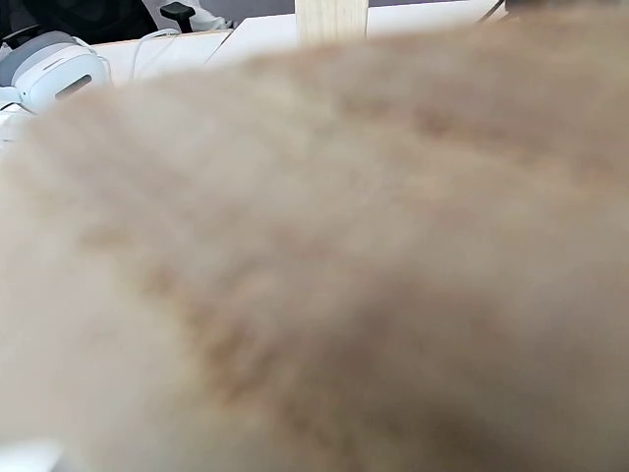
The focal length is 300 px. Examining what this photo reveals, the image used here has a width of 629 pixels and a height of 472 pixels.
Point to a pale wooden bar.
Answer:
(331, 20)

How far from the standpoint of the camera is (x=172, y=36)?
682mm
